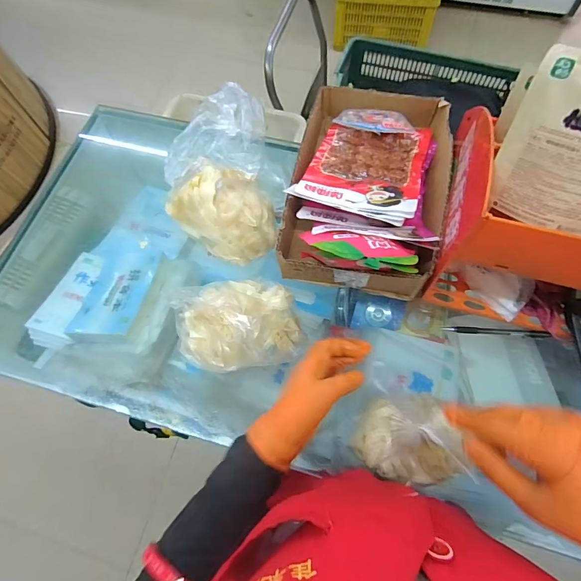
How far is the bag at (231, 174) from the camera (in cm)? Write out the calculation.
Endpoints: (230, 82), (231, 263)
True size ≈ 30.2 cm
Size in pixels = √((231 − 230)² + (263 − 82)²) = 181 px
Focal length ≈ 380 px
Distance = focal length × true size ÷ size in pixels = 380 × 30.2 ÷ 181 = 63.4 cm
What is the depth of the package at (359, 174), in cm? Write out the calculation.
Endpoints: (293, 184), (413, 217)
True size ≈ 19.5 cm
Size in pixels = √((413 − 293)² + (217 − 184)²) = 124 px
Distance = focal length × true size ÷ size in pixels = 380 × 19.5 ÷ 124 = 59.8 cm
